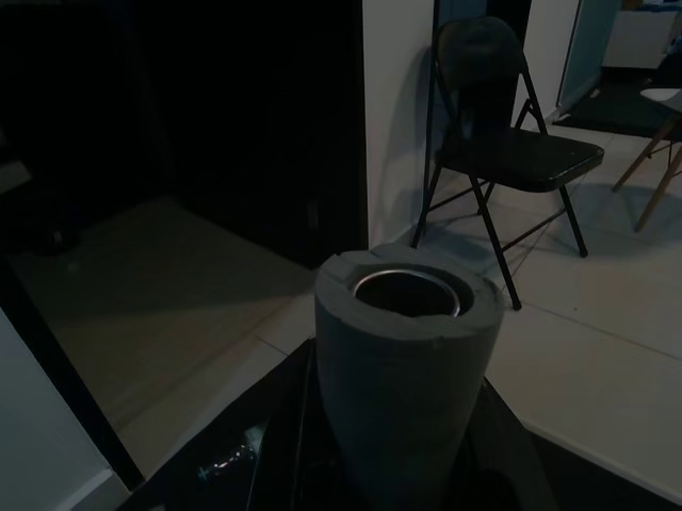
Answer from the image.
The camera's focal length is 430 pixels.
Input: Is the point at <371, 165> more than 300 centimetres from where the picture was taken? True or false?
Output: false
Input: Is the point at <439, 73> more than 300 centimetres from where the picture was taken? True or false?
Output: false
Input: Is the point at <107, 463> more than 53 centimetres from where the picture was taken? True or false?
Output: true
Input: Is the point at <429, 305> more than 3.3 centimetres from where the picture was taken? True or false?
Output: true
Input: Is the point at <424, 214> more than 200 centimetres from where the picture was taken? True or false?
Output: false
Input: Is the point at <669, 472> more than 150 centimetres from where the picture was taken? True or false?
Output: false
